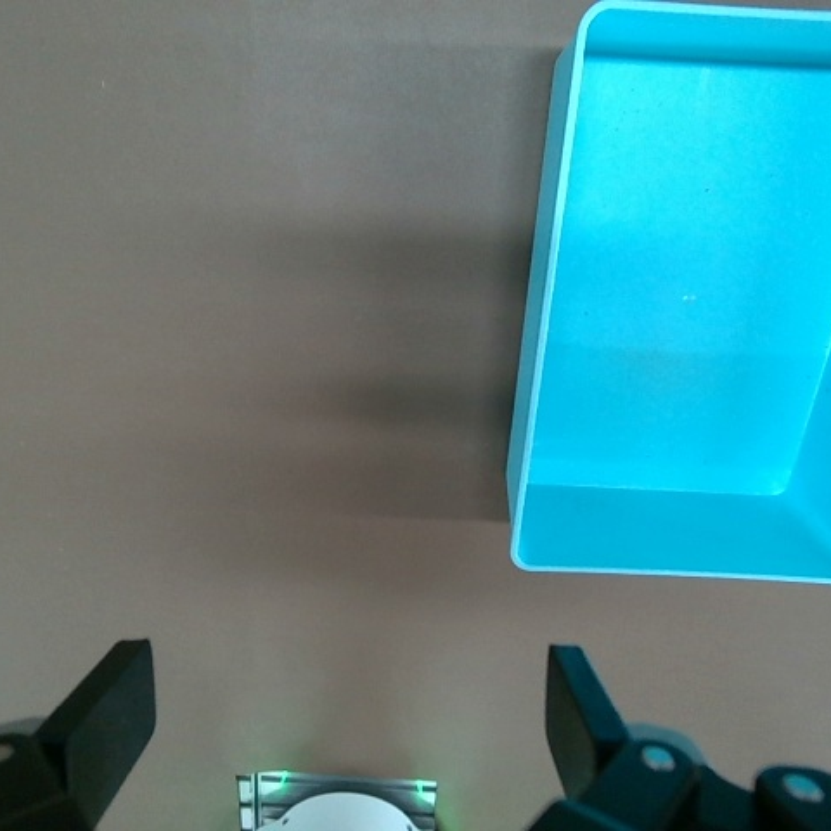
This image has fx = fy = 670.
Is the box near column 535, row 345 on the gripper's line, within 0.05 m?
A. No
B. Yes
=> A. No
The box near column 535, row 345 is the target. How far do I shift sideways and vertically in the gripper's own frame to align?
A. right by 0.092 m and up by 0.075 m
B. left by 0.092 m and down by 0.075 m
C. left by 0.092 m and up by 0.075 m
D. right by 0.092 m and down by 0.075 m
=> A. right by 0.092 m and up by 0.075 m
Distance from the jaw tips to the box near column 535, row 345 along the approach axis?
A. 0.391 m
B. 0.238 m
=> B. 0.238 m
